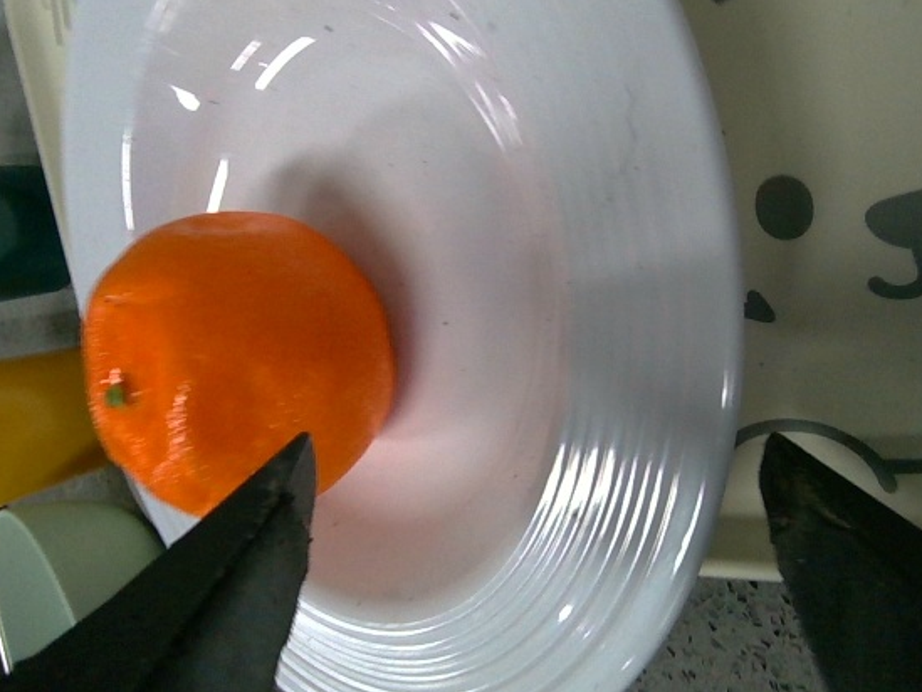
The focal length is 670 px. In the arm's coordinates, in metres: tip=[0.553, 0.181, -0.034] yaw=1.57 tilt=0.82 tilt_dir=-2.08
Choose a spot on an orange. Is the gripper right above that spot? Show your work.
Orange: at (239, 335)
Spot straight below the gripper: (580, 425)
Offset right in the image ≈ -0.065 m
Offset up in the image ≈ 0.009 m
Image right, in the arm's axes = (cos(yaw), sin(yaw)) = (cos(1.57), sin(1.57)) = (0.001, 1.000)
Image up, in the arm's axes = (-sin(yaw), cos(yaw)) = (-1.000, 0.001)
Move = offset right × image right + offset up × image up = -0.065 × (0.001, 1.000) + 0.009 × (-1.000, 0.001) = (-0.009, -0.065) m
Goal = tip + move = (0.553, 0.181) + (-0.009, -0.065) = (0.544, 0.116) m
Distance to move = √((-0.009)² + (-0.065)²) = 0.066 m
Lined up (within 0.02 m)? 0.066 ≥ 0.02, so no
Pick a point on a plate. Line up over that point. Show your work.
Plate: at (452, 81)
Spot straight below the gripper: (580, 425)
Offset right in the image ≈ -0.046 m
Offset up in the image ≈ 0.062 m
Image right, in the arm's axes = (cos(yaw), sin(yaw)) = (cos(1.57), sin(1.57)) = (0.001, 1.000)
Image up, in the arm's axes = (-sin(yaw), cos(yaw)) = (-1.000, 0.001)
Move = offset right × image right + offset up × image up = -0.046 × (0.001, 1.000) + 0.062 × (-1.000, 0.001) = (-0.062, -0.046) m
Goal = tip + move = (0.553, 0.181) + (-0.062, -0.046) = (0.491, 0.135) m
Distance to move = √((-0.062)² + (-0.046)²) = 0.077 m
Already lined up (within 0.02 m)? 0.077 ≥ 0.02, so no
